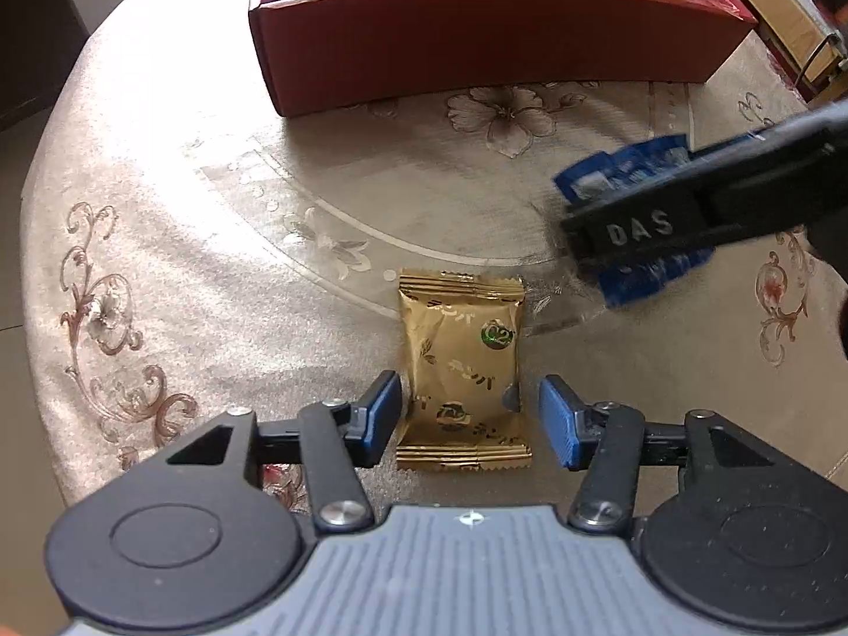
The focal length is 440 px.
Suppose the blue packet at (601, 172) gets towed away from the gold packet at (461, 320). Which side of the blue packet at (601, 172) is at the back, right or left?
Left.

Which direction, right or left from the camera's perspective, does the blue packet at (601, 172) travel if someone pushes it directly toward the gold packet at (461, 320)?
Left.

